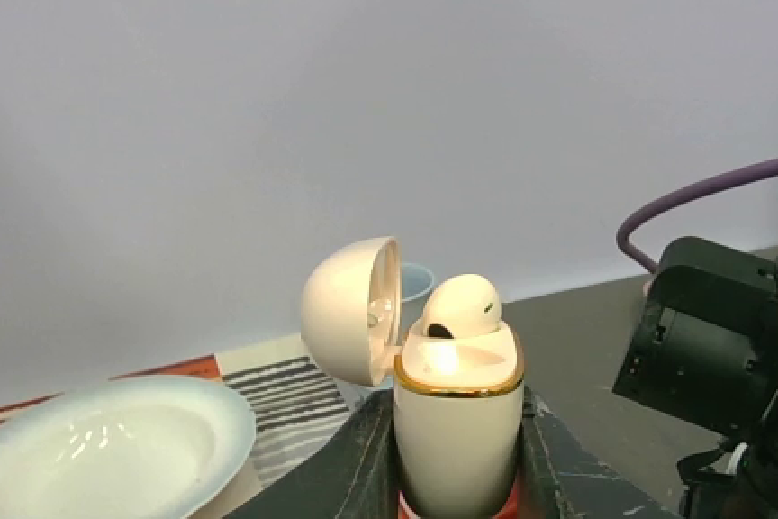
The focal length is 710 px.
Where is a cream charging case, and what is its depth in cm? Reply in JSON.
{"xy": [458, 388], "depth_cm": 11.0}
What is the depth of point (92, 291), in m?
0.643
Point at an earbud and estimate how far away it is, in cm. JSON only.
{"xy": [463, 309], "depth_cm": 13.5}
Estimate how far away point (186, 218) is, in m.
0.648
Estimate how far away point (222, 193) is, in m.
0.652
